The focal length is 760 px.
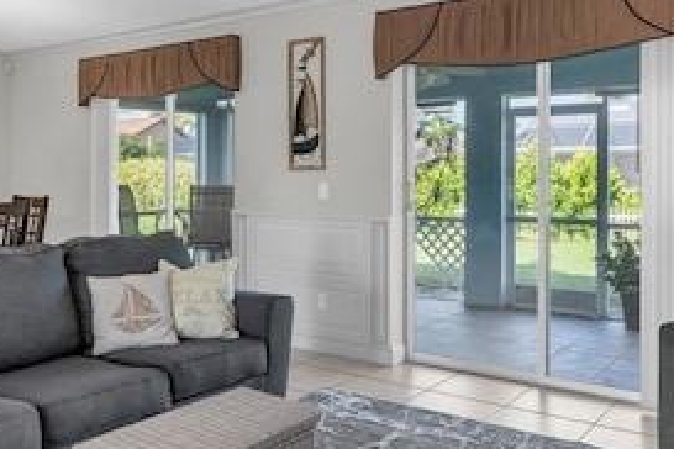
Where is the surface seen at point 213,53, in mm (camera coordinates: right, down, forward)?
(-931, -1295, 5540)

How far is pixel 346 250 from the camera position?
5065 millimetres

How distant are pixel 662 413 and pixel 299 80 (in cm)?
314

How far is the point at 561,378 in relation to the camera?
446cm

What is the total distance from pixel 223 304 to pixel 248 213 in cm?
207

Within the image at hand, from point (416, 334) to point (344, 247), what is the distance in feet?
2.38

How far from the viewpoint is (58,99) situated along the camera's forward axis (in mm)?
6855

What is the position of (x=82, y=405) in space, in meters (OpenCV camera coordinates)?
(-0.90, 0.63, 2.66)

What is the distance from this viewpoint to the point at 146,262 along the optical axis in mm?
3638

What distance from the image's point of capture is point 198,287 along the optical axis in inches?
139

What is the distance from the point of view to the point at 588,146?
4.28 meters

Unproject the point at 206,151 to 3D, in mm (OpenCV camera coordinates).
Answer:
(-1071, -603, 6069)

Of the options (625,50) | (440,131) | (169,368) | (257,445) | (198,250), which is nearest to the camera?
(257,445)

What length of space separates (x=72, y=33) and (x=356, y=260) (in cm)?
334

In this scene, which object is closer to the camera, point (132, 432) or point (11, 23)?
point (132, 432)

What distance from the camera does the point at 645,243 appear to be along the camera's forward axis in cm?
404

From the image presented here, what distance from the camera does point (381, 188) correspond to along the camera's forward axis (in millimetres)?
4884

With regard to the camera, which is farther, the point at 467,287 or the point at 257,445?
the point at 467,287

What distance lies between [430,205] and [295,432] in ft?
8.79

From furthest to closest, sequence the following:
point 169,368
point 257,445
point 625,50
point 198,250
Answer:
point 198,250 > point 625,50 > point 169,368 > point 257,445

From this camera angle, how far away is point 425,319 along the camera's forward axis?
16.5ft

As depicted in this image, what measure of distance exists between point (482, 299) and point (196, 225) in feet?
8.13
